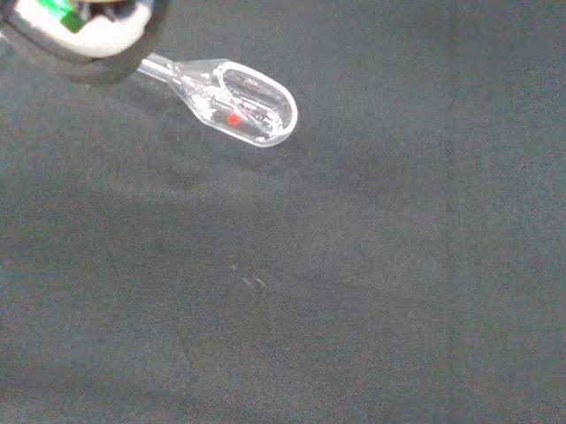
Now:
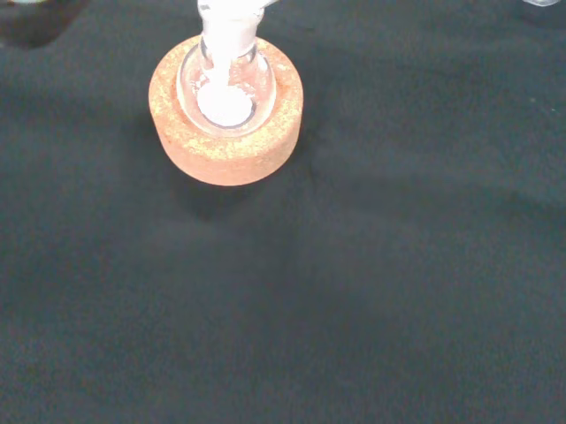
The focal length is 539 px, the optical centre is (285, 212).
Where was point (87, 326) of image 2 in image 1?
out of view
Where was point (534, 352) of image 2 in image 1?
out of view
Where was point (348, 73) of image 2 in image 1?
out of view
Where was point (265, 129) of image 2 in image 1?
out of view
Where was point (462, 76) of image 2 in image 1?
[148, 246]
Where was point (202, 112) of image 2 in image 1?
out of view
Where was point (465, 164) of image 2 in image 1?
[128, 375]
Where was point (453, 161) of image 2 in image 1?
[112, 370]
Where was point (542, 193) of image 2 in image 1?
[227, 410]
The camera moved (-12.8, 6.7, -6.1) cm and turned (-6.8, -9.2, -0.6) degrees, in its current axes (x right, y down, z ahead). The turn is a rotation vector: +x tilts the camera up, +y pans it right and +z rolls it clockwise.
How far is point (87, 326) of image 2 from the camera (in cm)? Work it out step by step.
Match in image 1: out of view, so can't triangulate
Depth ≈ 25.5 cm
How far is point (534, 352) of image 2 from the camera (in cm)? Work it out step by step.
Match in image 1: out of view, so can't triangulate
Depth ≈ 26.5 cm
